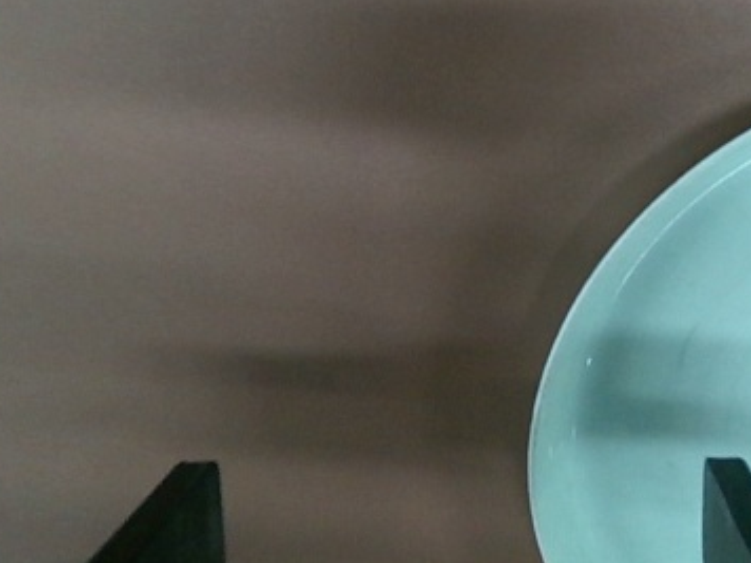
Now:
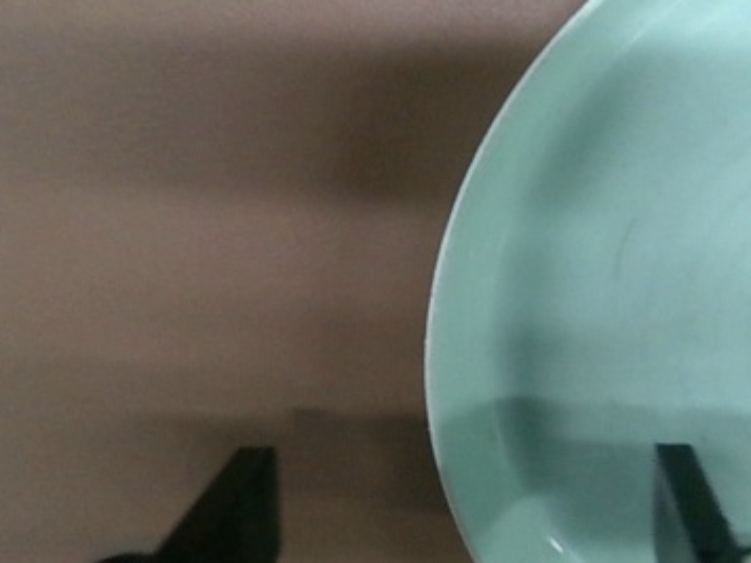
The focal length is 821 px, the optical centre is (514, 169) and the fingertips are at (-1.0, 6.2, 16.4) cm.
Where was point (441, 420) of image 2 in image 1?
[536, 437]
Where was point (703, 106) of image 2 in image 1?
out of view
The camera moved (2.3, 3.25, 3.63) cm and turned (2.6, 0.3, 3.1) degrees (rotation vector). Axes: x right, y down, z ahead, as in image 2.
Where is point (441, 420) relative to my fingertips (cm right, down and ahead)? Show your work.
In image 1: (536, 437)
Lens distortion: small
Without the rotation = (536, 437) rotated by (-2.6, -0.3, -3.1) degrees = (548, 477)
Shift in x = 548 - 441 = 107 px
Pixels from centre = 548 - 514 = 34 px
Depth = (focal length · move right - pixels from centre · move ahead) / shift = (821 · 2.3 - 34 · 3.63) / 107 = (1888.3 - 123.42) / 107 = 1764.88 / 107 = 16.5 cm
Right of the camera = (x - centre x) · depth / focal length = (441 - 514) · 16.5 / 821 = -1.5 cm
Down from the camera = (y - centre y) · depth / focal length = (420 - 169) · 16.5 / 821 = 5.0 cm
From the fingertips = (right, down, depth) - fingertips = (-1.5, 5.0, 16.5) - (-1.0, 6.2, 16.4) = (-0.5, -1.2, 0.1) cm
Between the fingers? maybe
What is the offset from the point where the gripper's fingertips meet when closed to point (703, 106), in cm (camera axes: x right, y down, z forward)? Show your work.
In image 1: out of view, so can't triangulate
Depth by eye ≈ 15.0 cm
Right of the camera = (x - centre x) · depth / focal length = (703 - 514) · 15.0 / 821 = 3.5 cm
Down from the camera = (y - centre y) · depth / focal length = (106 - 169) · 15.0 / 821 = -1.2 cm
From the fingertips = (right, down, depth) - fingertips = (3.5, -1.2, 15.0) - (-1.0, 6.2, 16.4) = (4.5, -7.4, -1.4) cm
Between the fingers? no
